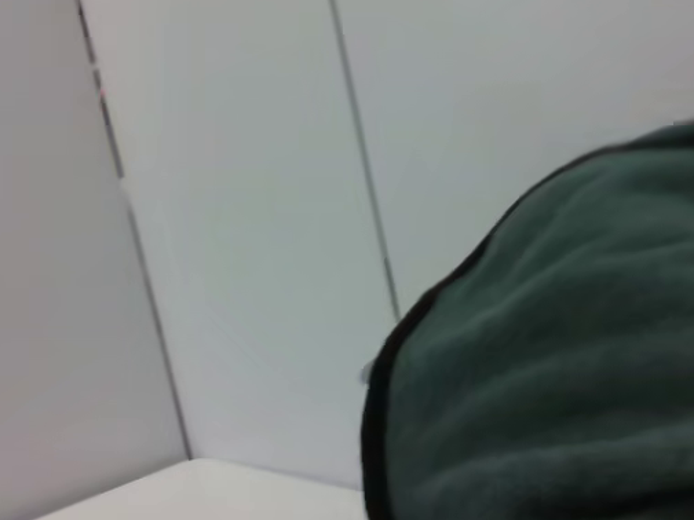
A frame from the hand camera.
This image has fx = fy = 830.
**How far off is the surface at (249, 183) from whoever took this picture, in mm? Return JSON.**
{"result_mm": 755}

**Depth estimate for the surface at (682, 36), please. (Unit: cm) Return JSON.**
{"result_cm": 43.4}

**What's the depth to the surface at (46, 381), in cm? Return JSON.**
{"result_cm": 85.8}

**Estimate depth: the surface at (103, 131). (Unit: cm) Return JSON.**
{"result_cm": 91.9}

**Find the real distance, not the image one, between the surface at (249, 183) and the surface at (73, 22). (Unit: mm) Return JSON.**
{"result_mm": 314}

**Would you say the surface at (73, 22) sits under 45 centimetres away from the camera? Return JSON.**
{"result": false}

